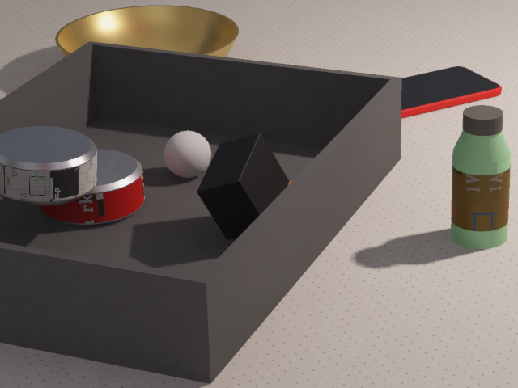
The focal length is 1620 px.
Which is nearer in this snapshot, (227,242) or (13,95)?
(227,242)

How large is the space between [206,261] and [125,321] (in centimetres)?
16.1

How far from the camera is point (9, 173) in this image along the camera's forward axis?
1228 millimetres

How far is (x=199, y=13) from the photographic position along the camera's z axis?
65.08 inches

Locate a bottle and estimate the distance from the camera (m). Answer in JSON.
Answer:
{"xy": [481, 180], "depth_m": 1.217}

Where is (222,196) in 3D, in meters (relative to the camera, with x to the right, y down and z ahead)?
(-0.027, 0.002, 1.228)

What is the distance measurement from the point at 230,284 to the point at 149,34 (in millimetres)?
633

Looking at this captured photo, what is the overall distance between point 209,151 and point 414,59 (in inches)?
13.88

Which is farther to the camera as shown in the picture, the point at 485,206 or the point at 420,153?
the point at 420,153

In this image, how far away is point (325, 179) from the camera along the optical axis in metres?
1.229

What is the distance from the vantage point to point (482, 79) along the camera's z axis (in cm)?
155.3

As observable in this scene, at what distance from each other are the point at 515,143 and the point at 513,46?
0.849 feet

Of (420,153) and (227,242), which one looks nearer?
(227,242)

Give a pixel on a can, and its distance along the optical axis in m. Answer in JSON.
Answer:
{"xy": [46, 165], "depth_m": 1.224}

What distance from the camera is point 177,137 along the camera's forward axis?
1.357 meters

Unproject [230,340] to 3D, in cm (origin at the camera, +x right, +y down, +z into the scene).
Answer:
(-1.9, 9.9, 109.3)

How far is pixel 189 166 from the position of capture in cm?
135.2

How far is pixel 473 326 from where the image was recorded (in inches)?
44.57

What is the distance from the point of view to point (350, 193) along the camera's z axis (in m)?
1.288
